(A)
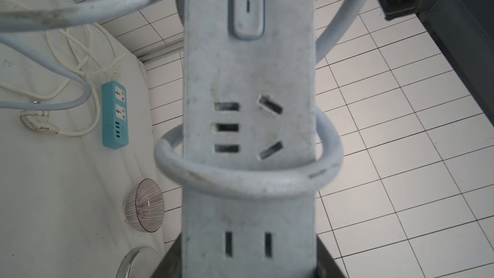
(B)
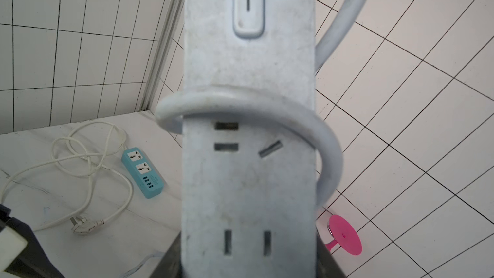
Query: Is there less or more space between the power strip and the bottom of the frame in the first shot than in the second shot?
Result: more
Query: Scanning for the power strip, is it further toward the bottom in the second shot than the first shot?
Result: yes
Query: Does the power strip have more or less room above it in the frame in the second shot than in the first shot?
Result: more
